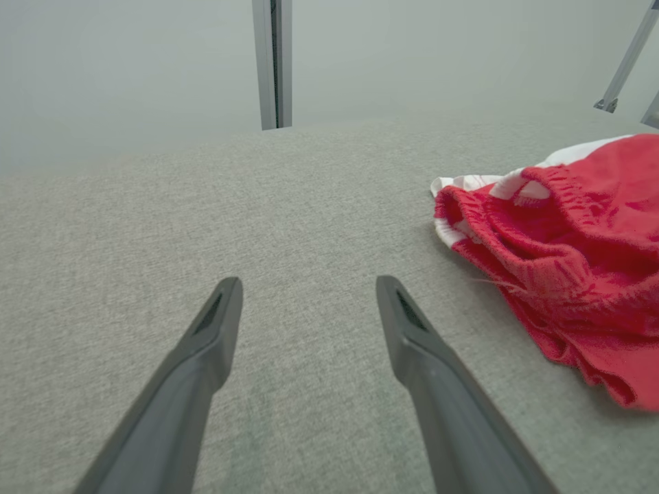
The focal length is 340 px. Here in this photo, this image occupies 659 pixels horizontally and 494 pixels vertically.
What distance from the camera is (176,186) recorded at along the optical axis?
0.793 ft

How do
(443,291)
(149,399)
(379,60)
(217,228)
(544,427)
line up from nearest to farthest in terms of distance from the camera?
(149,399) → (544,427) → (443,291) → (217,228) → (379,60)

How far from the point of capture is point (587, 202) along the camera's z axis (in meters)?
0.175

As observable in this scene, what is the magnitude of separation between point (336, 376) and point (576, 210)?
142 mm

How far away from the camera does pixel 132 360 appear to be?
134mm

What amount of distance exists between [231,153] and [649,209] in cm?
28.9

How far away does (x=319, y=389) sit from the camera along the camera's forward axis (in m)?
0.130

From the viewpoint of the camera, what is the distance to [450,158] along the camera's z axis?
0.296m

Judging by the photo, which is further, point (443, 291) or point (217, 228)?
point (217, 228)

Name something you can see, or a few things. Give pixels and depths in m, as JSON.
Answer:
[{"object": "shorts", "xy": [606, 260], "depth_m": 0.153}]

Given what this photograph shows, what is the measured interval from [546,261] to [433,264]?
0.180 ft

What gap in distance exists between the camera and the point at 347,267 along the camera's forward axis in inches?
7.11

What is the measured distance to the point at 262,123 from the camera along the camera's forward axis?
64.1cm

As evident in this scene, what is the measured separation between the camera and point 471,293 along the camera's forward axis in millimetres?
173

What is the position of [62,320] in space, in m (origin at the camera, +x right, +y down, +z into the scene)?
(-0.123, 0.034, 0.147)

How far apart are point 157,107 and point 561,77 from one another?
0.952 meters

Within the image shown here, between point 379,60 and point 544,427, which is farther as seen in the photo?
point 379,60

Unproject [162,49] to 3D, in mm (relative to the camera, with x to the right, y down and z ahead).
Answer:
(-251, -297, 499)
